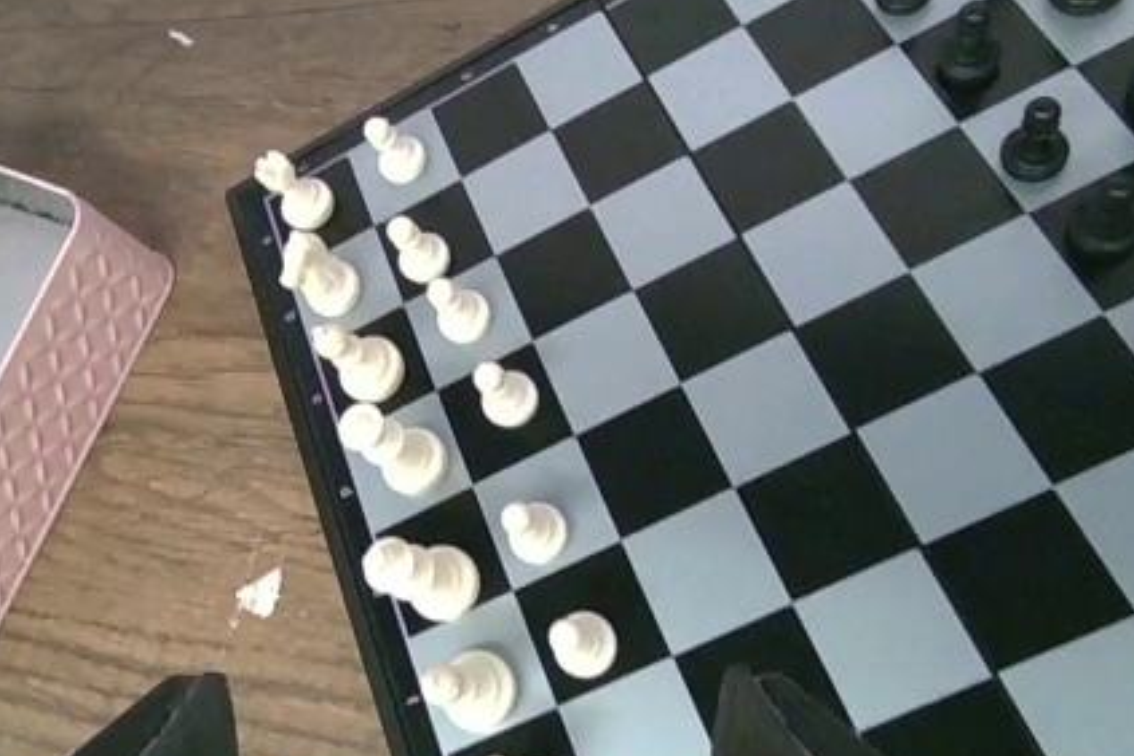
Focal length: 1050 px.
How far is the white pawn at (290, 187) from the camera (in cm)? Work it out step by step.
Physical size ~ 2.9 cm
Opposite edges: (260, 157), (325, 221)
Size in the image = sqrt((325 - 260)**2 + (221 - 157)**2) = 91 px
Depth = focal length * physical size / size in the image = 1050 * 2.9 / 91 = 33.5 cm
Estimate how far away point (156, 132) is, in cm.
41.2
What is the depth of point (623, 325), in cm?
29.1
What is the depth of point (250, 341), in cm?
35.8
